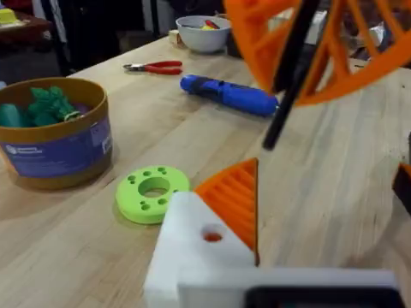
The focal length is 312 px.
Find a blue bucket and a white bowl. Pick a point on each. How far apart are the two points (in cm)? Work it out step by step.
Blue bucket: pixel (50, 138), depth ≈ 34.0 cm
White bowl: pixel (204, 30), depth ≈ 78.3 cm
Gap across the image ≈ 31.4 cm
Depth gap = 78.3 - 34.0 = 44.3 cm
Straight-line distance = √(gap across the image² + depth gap²) = √(31.4² + 44.3²) = 54.3 cm
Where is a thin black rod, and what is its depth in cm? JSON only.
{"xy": [279, 122], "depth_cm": 12.7}
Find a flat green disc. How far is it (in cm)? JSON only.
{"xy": [153, 193], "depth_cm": 39.8}
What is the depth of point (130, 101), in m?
0.601
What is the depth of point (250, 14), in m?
0.114
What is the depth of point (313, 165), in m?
0.477
